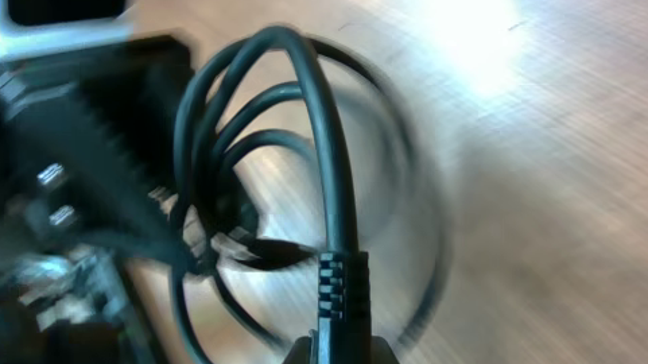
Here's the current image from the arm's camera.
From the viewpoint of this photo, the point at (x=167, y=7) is 52.3 cm away.
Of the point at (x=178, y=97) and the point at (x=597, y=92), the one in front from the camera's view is the point at (x=178, y=97).
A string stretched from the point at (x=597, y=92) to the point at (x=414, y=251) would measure 13.4 cm.
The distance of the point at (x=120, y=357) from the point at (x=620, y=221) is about 41.0 cm.
